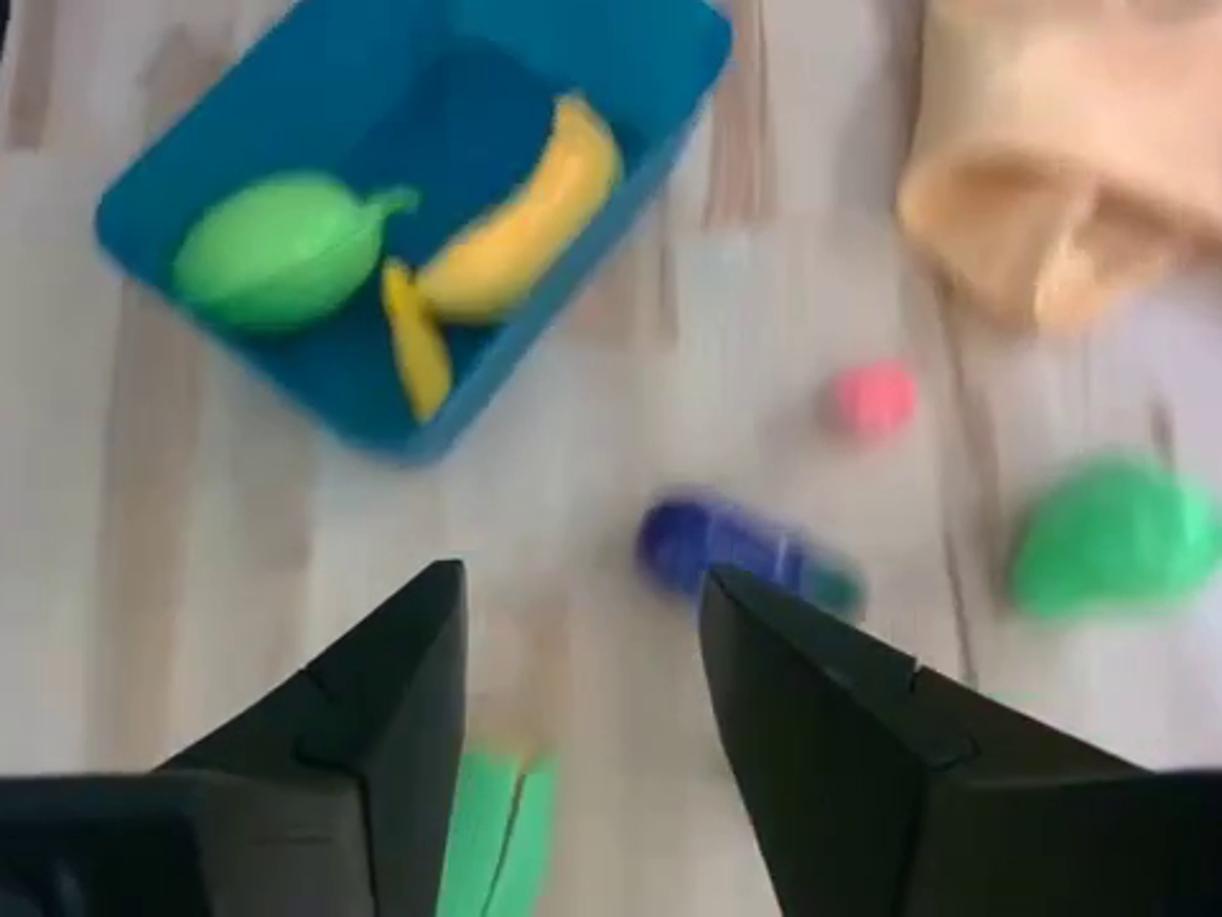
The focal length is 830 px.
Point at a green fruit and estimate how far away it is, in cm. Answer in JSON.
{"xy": [281, 248], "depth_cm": 26.6}
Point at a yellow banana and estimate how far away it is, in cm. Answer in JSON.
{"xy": [518, 210], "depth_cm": 28.6}
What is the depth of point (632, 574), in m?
0.285
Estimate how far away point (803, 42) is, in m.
0.338
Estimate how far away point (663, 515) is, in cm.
25.9
